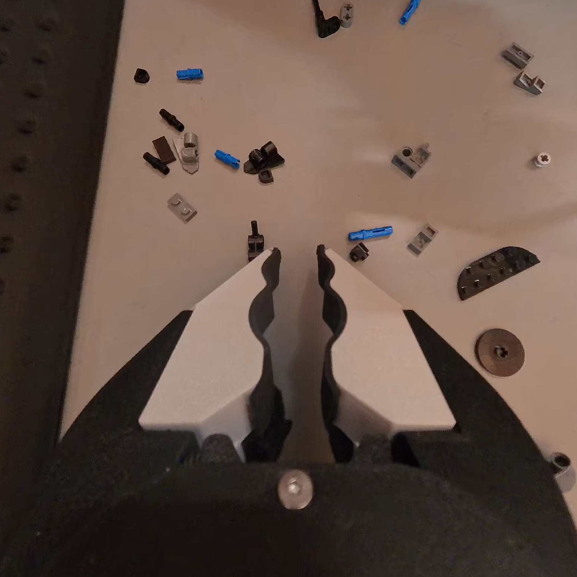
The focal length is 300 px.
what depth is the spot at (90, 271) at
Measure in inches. 6.7 in
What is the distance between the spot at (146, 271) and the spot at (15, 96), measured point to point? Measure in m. 0.117 m
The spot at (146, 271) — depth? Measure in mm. 169 mm
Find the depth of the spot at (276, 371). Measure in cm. 15.8 cm
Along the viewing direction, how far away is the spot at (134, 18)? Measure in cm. 19.6 cm
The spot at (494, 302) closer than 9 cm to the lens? nope
